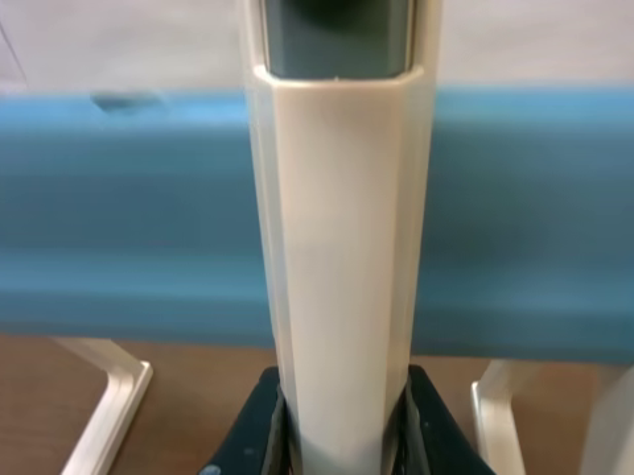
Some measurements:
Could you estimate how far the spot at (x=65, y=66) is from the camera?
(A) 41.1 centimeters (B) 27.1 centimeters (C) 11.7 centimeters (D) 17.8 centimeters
(A) 41.1 centimeters
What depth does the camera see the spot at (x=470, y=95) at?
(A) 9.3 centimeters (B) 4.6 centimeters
(A) 9.3 centimeters
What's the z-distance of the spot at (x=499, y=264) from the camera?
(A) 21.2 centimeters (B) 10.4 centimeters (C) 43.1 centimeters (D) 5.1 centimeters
(B) 10.4 centimeters
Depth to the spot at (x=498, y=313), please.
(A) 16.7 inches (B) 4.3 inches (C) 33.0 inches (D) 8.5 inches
(B) 4.3 inches
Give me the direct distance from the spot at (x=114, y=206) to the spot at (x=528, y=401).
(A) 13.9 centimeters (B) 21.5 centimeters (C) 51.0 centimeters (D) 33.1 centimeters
(D) 33.1 centimeters
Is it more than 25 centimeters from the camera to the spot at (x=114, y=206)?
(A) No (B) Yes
(A) No
